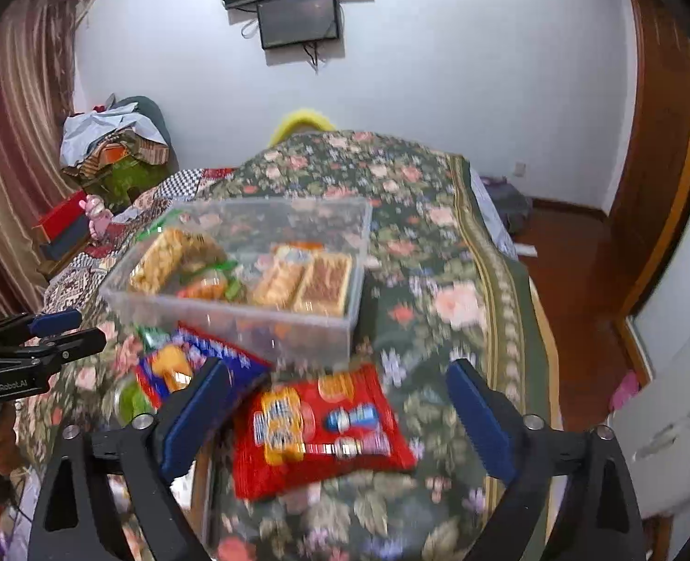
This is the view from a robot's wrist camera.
Is the red biscuit packet located at (319, 427) more distant from the camera than 40 cm?
Answer:
no
Is the point at (438, 215) more distant from the camera than 20 cm?
Answer:
yes
Is the point at (490, 99) more distant from the camera than 200 cm?
Answer:
no
Is the point at (244, 256) more distant from the camera than 50 cm?
Answer:
no
Is the point at (516, 231) more distant from the camera than 90 cm?
Answer:
yes
Is the point at (326, 109) more distant from the camera than 190 cm?
Answer:
no
Please report the distance between the lens and the point at (199, 317). (in centimeters)
Answer:
I'd estimate 20.6 cm.
Say the depth of the point at (322, 269). (in centimeters)
Answer:
I'd estimate 23.9 cm.
